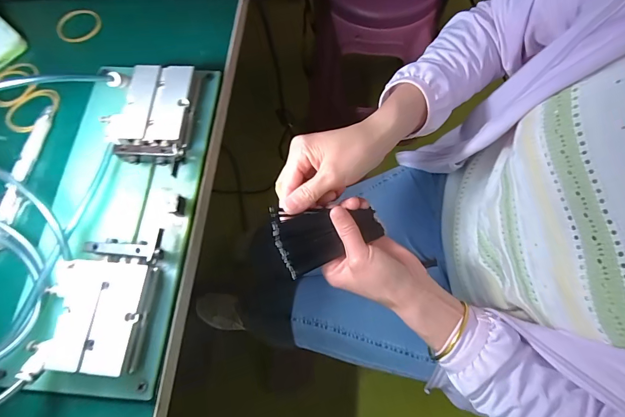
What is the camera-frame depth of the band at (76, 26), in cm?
37.2
